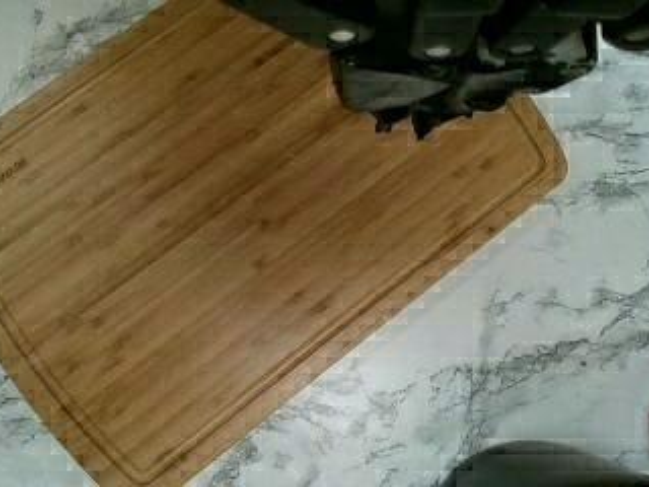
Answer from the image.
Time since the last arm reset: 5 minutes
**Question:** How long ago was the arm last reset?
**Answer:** 5 minutes ago

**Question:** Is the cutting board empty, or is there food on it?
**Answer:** The cutting board is empty.

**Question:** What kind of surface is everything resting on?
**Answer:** A white and grey marble-patterned surface

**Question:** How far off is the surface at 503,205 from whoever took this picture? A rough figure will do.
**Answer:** About 18 in.

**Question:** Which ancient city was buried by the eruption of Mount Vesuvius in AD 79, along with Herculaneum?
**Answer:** Pompeii

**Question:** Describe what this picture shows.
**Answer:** A wooden board with a groove around its edge lies at an angle on a marble-patterned surface, with part of a black gripper at the top and a dark rounded shape at the bottom right.

